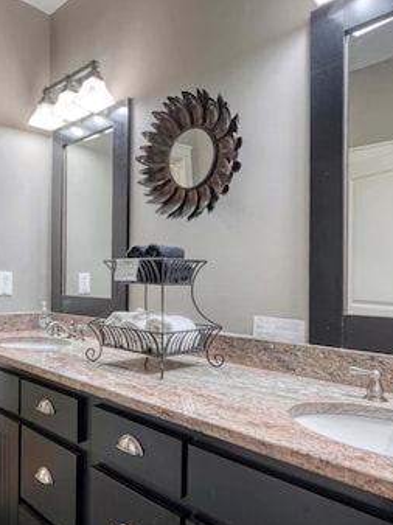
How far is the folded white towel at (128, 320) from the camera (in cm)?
142.2
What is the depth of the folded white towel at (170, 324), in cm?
134.5
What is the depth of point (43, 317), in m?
2.25
